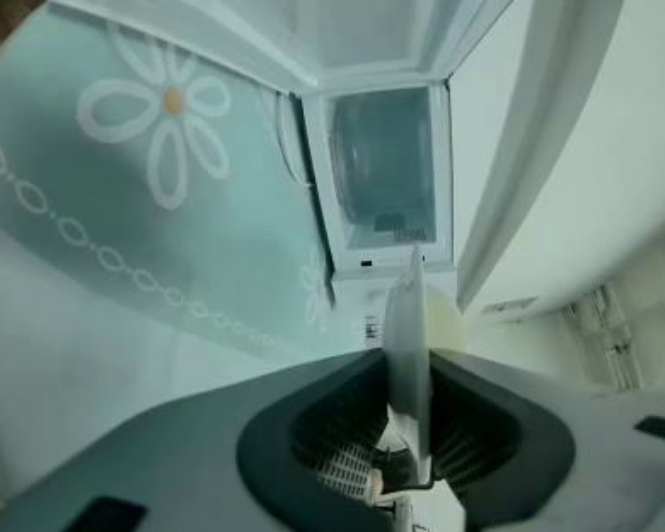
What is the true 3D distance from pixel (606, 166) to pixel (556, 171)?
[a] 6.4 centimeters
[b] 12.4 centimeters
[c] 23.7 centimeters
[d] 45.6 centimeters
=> [c] 23.7 centimeters
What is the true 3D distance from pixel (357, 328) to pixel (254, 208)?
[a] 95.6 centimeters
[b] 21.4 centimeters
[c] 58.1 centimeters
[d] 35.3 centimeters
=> [c] 58.1 centimeters
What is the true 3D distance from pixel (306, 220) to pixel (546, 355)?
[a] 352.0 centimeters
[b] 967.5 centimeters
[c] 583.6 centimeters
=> [a] 352.0 centimeters
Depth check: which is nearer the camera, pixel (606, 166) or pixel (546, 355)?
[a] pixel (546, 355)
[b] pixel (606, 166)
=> [b] pixel (606, 166)
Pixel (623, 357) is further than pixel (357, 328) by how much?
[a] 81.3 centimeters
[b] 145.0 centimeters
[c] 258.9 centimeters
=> [a] 81.3 centimeters
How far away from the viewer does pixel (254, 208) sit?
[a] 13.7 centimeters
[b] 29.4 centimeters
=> [b] 29.4 centimeters
